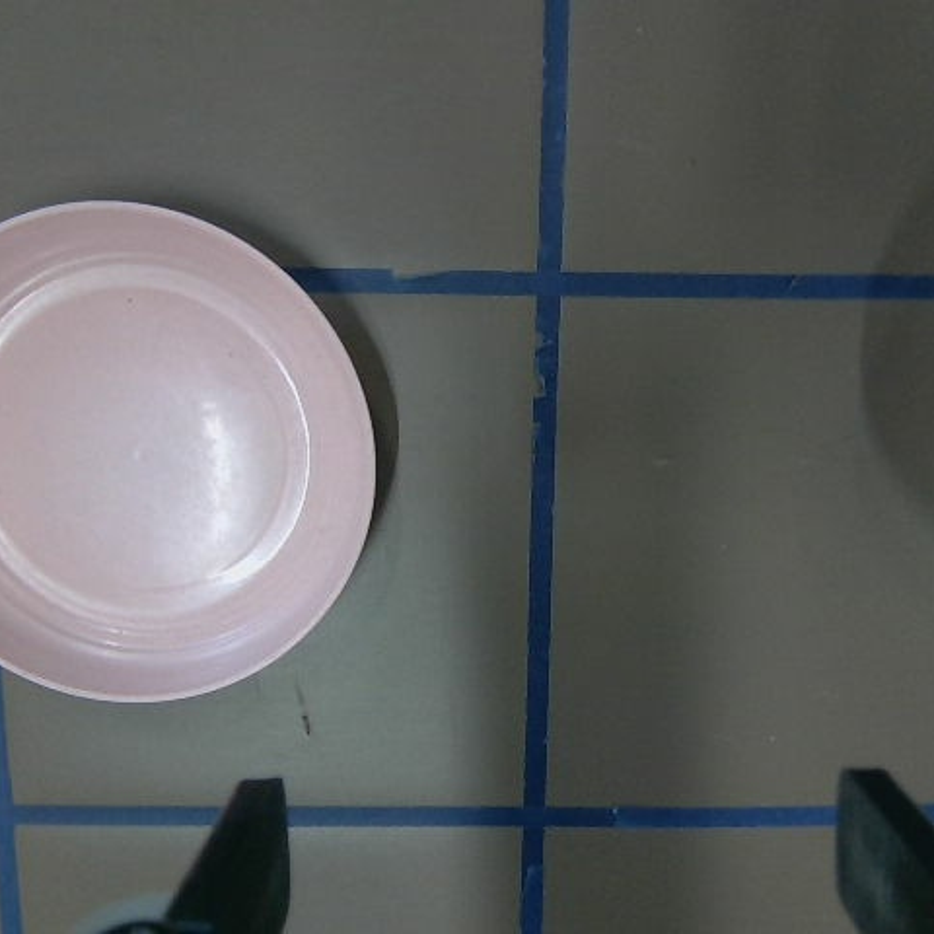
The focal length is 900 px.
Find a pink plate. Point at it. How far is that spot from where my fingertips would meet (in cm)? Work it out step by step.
Where the fingertips would meet: pixel (555, 793), depth: about 16.0 cm
Pink plate: pixel (119, 432), depth: about 36.3 cm
Ahead = object depth - fingertip depth = 36.3 - 16.0 = 20.3 cm
Right of the fingertips: about -16.1 cm
Down from the fingertips: about -7.2 cm
Straight-line distance = sqrt(ahead^2 + right^2 + down^2) = sqrt(20.3^2 + (-16.1)^2 + (-7.2)^2) = 26.9 cm
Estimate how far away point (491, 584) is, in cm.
37.7
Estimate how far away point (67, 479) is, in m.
0.366
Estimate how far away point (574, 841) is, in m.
0.397
